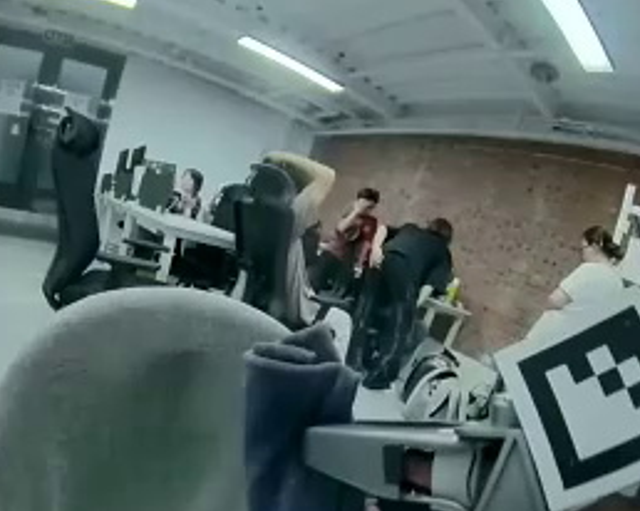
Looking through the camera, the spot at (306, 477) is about 20.6 centimetres away.
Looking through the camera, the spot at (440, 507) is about 14.8 centimetres away.
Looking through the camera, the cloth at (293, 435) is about 20.9 centimetres away.
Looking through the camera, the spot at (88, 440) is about 20.1 centimetres away.
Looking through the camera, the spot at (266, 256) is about 175.1 centimetres away.
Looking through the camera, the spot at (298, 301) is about 181.4 centimetres away.
